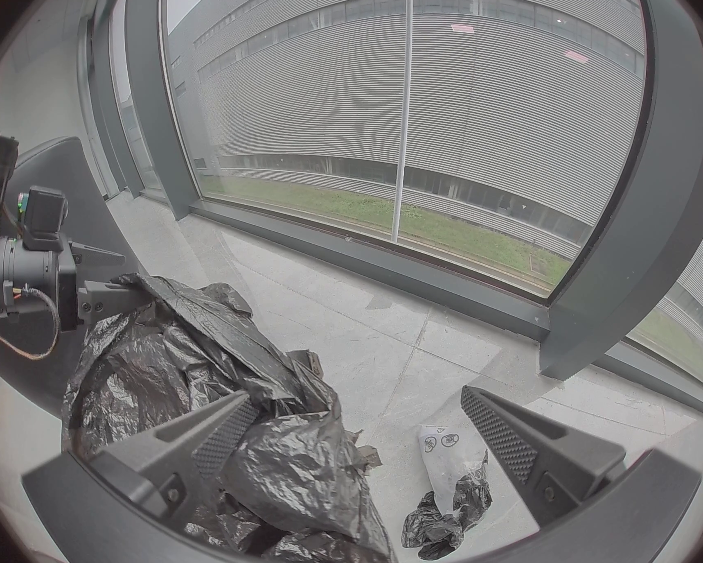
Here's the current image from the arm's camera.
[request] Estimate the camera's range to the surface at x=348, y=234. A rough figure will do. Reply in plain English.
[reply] The surface at x=348, y=234 sits about 548 mm away.
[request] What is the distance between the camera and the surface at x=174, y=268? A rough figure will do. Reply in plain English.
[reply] Depth: 572 mm.
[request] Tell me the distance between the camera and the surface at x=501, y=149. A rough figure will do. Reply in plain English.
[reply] The surface at x=501, y=149 sits about 279 mm away.
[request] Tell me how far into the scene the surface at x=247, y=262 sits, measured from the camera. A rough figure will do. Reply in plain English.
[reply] Its depth is about 569 mm.
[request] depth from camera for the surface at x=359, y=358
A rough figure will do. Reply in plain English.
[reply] 364 mm or so.
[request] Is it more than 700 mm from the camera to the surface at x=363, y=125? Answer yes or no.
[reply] No.
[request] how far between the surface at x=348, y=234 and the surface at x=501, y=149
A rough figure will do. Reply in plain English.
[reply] Approximately 390 mm.
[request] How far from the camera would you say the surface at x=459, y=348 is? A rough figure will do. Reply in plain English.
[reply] Looks like 362 mm.
